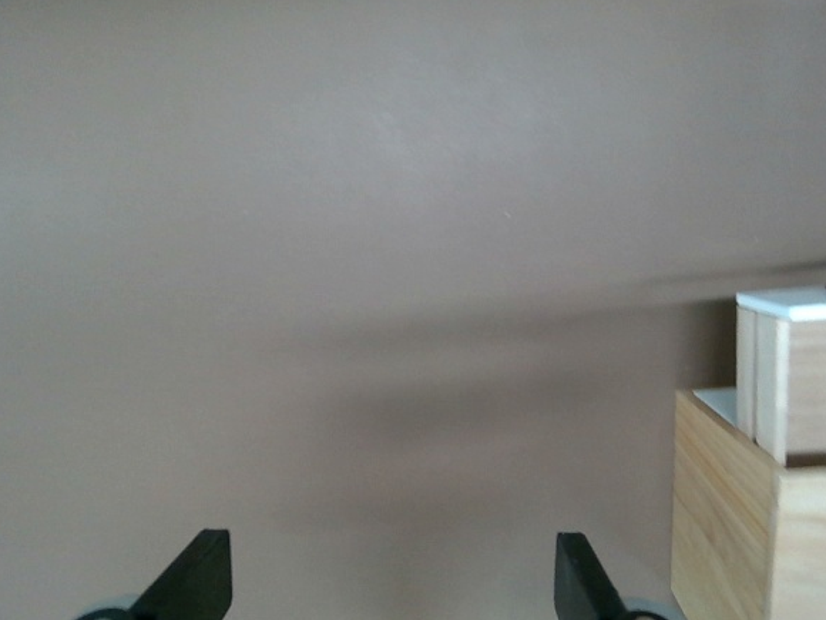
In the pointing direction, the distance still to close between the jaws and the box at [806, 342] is 25.1 centimeters.
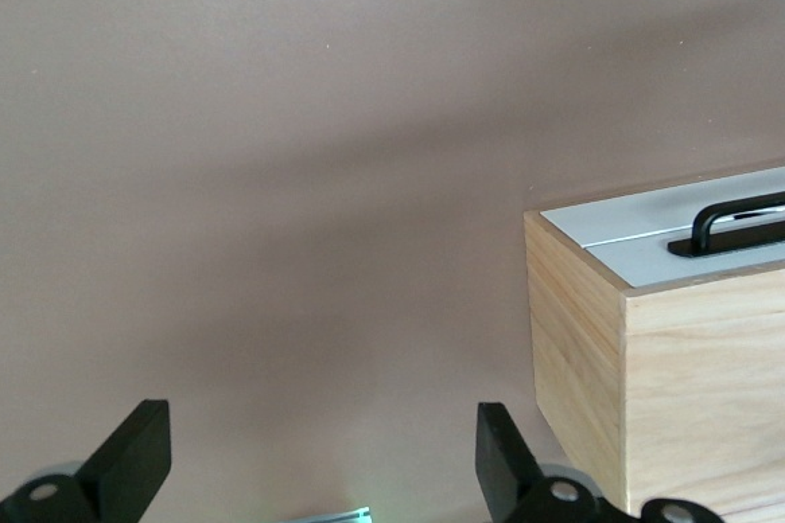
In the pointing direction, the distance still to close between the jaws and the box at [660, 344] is 20.6 centimeters.
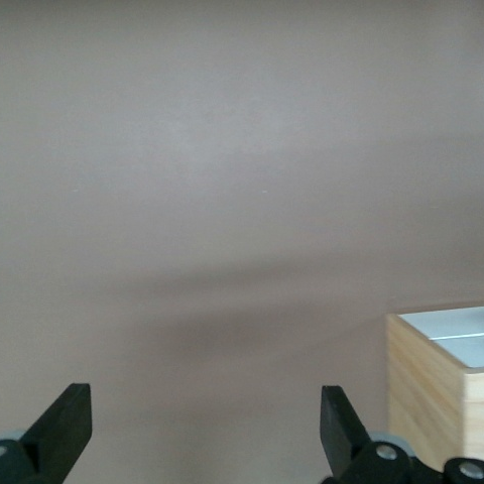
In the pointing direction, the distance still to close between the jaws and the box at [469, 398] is 22.4 centimeters.
